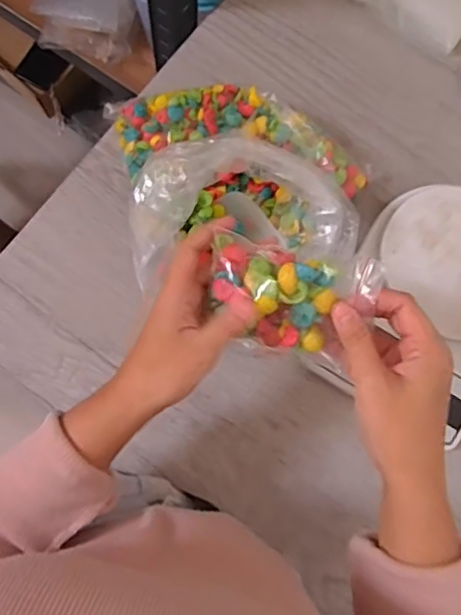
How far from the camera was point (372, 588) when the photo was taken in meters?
0.36

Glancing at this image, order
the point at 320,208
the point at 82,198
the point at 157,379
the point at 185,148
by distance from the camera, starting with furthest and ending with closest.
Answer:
1. the point at 82,198
2. the point at 320,208
3. the point at 185,148
4. the point at 157,379

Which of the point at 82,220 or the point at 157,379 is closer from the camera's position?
the point at 157,379

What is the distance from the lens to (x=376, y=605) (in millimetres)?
359

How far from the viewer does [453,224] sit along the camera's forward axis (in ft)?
1.65

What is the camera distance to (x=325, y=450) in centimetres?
51.3

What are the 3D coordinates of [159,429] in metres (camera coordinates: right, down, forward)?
(-0.061, 0.100, 0.503)

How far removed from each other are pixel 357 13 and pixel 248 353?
1.207ft

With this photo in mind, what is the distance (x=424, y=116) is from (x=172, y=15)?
282 millimetres

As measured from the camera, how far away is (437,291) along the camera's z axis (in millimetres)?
497

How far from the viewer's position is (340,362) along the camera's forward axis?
1.239ft

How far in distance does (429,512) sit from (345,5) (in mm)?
487

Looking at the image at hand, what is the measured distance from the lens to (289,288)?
1.175 ft

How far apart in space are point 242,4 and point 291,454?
443 mm

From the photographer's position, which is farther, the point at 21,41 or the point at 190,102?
the point at 21,41

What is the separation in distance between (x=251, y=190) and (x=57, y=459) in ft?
0.96

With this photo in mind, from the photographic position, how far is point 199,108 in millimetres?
496

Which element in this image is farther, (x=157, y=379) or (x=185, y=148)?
(x=185, y=148)

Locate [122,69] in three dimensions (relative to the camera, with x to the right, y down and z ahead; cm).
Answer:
(-16.3, -36.1, 82.8)

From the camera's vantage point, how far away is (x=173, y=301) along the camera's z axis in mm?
364

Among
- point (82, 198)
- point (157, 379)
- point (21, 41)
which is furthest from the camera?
point (21, 41)

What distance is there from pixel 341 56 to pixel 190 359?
38.3cm

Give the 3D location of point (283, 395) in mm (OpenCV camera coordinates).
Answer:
(45, 74, 516)
